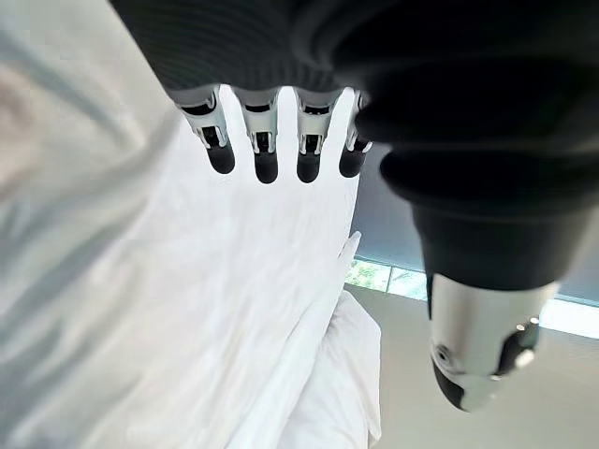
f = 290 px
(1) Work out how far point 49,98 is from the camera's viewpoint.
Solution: 13.7 centimeters.
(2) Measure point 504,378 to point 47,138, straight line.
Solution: Straight line: 20.7 centimeters.
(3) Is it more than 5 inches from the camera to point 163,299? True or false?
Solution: true
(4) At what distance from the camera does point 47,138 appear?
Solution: Its depth is about 14.0 centimeters.
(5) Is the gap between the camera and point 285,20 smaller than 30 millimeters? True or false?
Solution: false
